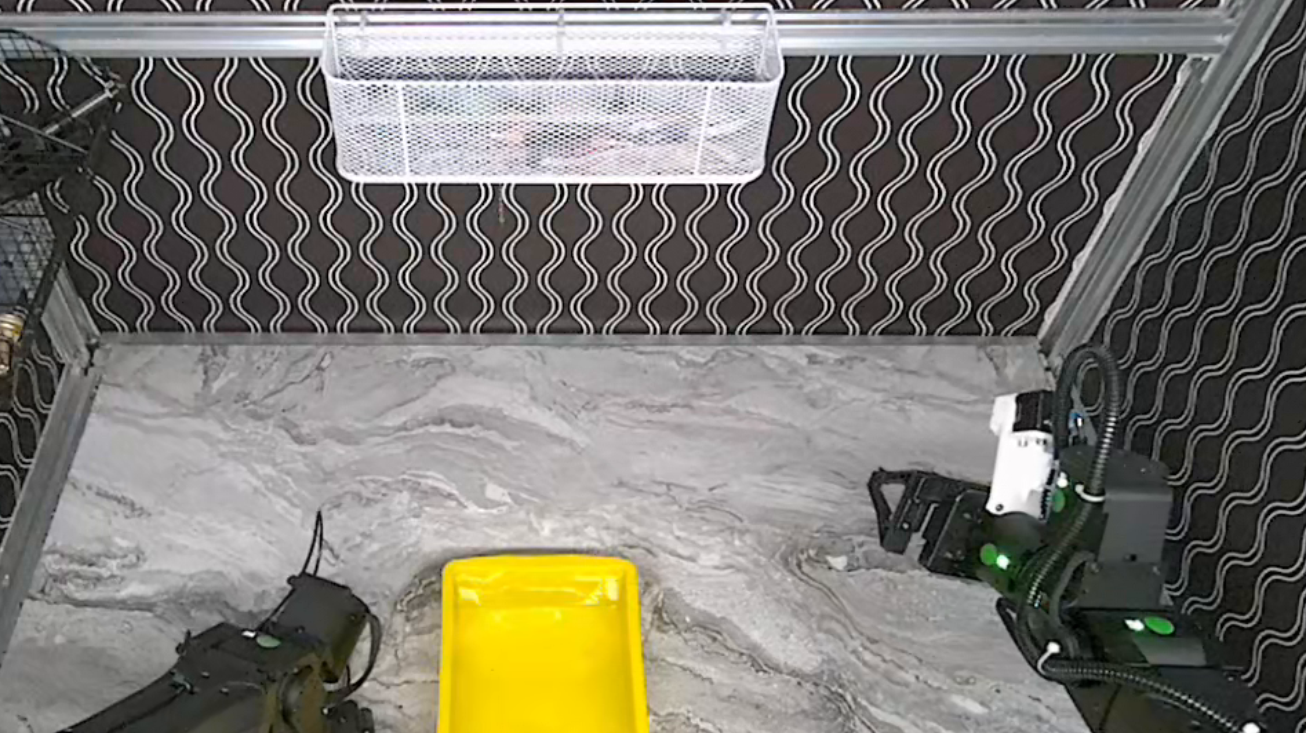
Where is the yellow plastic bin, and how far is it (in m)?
(546, 711), 0.927 m
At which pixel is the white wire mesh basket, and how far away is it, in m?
(550, 95), 0.616 m
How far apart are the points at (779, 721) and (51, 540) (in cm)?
74.0
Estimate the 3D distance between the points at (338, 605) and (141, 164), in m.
0.594
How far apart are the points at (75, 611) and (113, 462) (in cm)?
19.2
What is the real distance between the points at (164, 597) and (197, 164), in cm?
45.4
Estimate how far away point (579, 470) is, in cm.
110.7
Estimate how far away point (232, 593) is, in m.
1.019
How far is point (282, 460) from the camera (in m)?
1.122
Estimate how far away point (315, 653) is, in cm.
73.2
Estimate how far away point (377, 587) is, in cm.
101.9
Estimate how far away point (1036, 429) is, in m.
0.721
